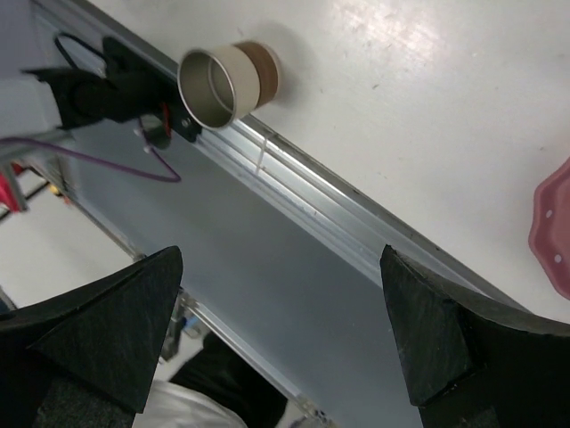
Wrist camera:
The spot at pixel (416, 114) further away than the spot at pixel (411, 239)? Write 1 for yes and 0 for no. 0
Depth reading at the spot at pixel (494, 163)? Looks like 29.8 cm.
the spot at pixel (63, 391) or the spot at pixel (460, 250) nearer to camera The spot at pixel (63, 391), it seems.
Depth check: which is nearer the camera, the spot at pixel (362, 191) or the spot at pixel (413, 326)? The closer one is the spot at pixel (413, 326).
Estimate the real-world distance between the spot at pixel (411, 239) and the spot at pixel (416, 114). Roughly 13.8 cm.
need distance the spot at pixel (460, 250) to the spot at pixel (63, 391) ~36.0 cm
